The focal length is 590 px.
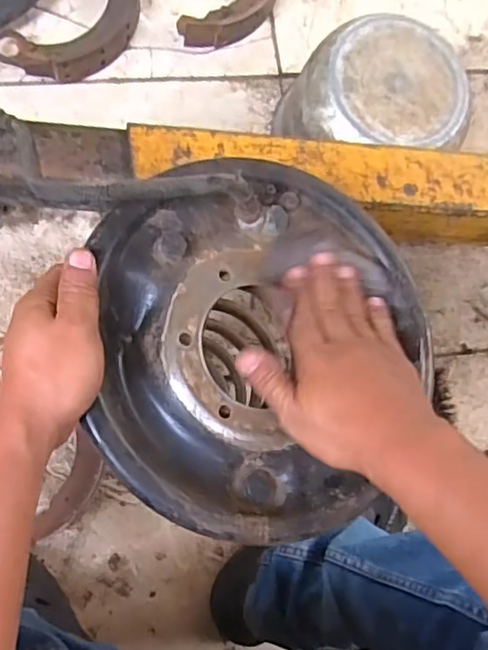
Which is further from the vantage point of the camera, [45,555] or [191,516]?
[45,555]

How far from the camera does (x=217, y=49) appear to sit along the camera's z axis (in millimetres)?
847

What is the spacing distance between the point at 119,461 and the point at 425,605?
268mm

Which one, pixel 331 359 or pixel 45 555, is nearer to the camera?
pixel 331 359

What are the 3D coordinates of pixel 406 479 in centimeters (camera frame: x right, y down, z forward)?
(9.1, 8.8, 33.1)

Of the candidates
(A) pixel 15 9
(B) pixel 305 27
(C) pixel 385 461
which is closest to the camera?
(C) pixel 385 461

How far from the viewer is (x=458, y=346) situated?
0.81 metres

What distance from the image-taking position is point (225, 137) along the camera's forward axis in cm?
62.6

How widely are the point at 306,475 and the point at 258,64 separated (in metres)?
0.62

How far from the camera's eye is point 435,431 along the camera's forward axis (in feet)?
1.12

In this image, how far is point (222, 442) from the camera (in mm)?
400

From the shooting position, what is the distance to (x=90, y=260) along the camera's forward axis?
37.6 cm

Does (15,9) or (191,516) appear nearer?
(191,516)

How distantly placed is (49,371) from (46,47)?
0.58 metres

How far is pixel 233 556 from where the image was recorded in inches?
25.65

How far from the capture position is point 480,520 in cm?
30.1

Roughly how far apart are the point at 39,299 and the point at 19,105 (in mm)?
500

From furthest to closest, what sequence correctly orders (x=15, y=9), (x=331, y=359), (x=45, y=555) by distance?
1. (x=15, y=9)
2. (x=45, y=555)
3. (x=331, y=359)

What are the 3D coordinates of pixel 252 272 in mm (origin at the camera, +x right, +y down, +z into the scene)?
(5, -35, 439)

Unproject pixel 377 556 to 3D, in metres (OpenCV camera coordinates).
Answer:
(0.117, 0.204, 0.501)

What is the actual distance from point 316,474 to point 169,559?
1.031 feet

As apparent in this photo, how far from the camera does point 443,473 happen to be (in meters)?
0.32

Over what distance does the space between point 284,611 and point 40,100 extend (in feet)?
2.21
